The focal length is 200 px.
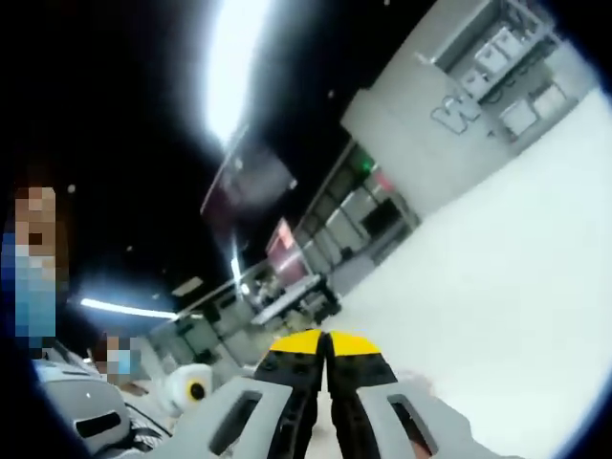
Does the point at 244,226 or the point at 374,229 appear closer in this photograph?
the point at 244,226

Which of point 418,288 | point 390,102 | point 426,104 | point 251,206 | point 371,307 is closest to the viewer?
point 418,288

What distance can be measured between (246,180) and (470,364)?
2.762 feet

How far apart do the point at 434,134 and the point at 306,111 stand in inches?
70.75

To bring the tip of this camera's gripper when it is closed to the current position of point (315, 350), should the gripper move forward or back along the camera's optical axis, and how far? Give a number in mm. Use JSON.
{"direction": "back", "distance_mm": 46}

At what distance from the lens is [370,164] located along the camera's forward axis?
3.602m

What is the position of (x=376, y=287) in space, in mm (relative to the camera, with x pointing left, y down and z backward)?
(-179, 159, -616)

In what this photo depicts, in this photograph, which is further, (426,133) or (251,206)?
(426,133)

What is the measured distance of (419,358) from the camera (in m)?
0.189

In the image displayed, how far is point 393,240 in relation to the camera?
253.4cm

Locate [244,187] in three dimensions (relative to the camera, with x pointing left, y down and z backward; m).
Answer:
(0.307, -0.201, -0.767)

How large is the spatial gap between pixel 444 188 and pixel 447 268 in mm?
2423

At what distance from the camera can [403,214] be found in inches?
106.99

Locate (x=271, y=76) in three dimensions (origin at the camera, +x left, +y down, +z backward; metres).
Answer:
(0.552, -1.814, -1.711)

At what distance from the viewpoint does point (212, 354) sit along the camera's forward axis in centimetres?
344.9

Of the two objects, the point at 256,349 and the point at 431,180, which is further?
the point at 256,349

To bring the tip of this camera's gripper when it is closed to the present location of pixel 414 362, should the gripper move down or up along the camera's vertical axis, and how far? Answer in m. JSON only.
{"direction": "down", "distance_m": 0.092}

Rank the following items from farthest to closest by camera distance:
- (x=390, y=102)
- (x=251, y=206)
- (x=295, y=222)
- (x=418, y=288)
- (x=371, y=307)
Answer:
(x=295, y=222), (x=390, y=102), (x=251, y=206), (x=371, y=307), (x=418, y=288)

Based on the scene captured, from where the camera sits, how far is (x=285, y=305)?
25.06 inches

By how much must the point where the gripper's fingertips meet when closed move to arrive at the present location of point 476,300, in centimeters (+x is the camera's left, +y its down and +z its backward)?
(-19.3, 2.7, -7.0)

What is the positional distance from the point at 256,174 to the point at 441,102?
8.461ft

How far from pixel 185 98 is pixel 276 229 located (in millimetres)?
1717

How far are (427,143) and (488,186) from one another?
2.090 metres

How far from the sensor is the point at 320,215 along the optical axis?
16.681 feet

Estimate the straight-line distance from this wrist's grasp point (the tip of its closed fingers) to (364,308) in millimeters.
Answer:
408

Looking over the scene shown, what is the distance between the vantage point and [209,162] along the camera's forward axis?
2.186 m

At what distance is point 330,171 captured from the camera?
13.827 ft
